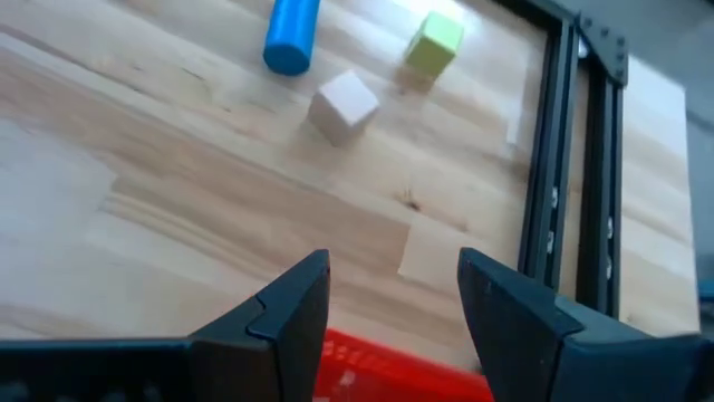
Lining my fingers up with the blue cylinder at (x=291, y=28) takes a sideways move of 5.7cm to the left.
Right now, the lime cube at (x=434, y=42) is 20.6cm from the gripper tips.
To be aimed dead at the plain wood cube at (x=344, y=104), I should move in my camera view up.
Along where the gripper points, the separation between its tips and the plain wood cube at (x=344, y=104) is 13.0cm.
I need to move sideways to line up with the plain wood cube at (x=344, y=104), and the move is 2.4cm to the left.
Only counting the approach direction, the blue cylinder at (x=291, y=28) is forward of the fingertip plane by 15.2cm.
Along the tool axis, the black frame rail at (x=563, y=168) sits beyond the tool tip by 17.9cm.
